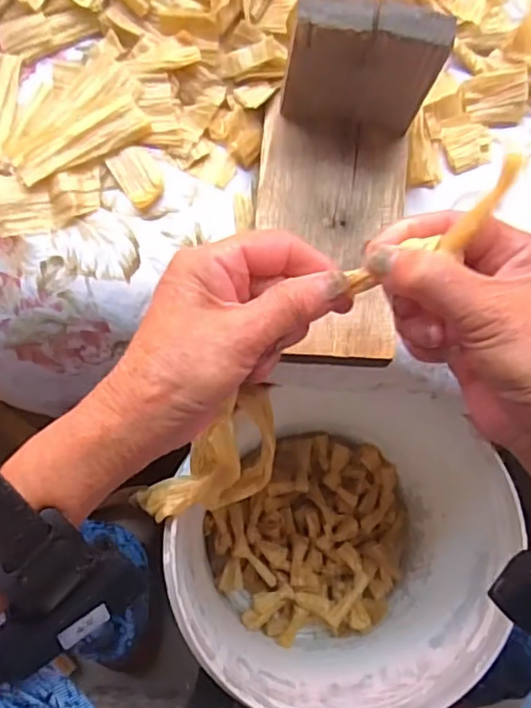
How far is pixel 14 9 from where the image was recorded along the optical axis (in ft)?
1.275

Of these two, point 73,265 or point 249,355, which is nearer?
point 249,355

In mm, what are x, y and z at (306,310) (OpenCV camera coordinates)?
(18, -17, 270)

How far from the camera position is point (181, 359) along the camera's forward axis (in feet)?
0.804

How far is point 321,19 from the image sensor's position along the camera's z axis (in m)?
0.317

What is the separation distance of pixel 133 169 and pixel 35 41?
9.8 centimetres

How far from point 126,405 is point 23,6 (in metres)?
0.275

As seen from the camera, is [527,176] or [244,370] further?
[527,176]

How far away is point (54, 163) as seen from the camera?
0.362m

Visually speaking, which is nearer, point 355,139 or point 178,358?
point 178,358

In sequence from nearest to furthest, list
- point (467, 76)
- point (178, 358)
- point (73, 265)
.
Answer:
point (178, 358) < point (73, 265) < point (467, 76)

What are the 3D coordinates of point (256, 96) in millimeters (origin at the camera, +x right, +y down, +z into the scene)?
(-5, -149, 385)

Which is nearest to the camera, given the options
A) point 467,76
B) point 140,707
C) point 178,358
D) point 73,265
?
point 178,358

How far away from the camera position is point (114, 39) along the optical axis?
0.385 meters

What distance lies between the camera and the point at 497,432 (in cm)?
26.7

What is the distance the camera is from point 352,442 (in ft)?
2.148

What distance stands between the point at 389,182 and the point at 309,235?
0.059 metres

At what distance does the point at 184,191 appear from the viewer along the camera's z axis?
367 millimetres

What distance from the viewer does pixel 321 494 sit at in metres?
0.642

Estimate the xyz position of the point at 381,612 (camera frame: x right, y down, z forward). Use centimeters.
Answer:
(12.2, 27.2, 61.0)

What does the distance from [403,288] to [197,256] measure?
0.282 feet

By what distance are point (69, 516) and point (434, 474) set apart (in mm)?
414

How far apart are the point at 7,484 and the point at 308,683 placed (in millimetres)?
356
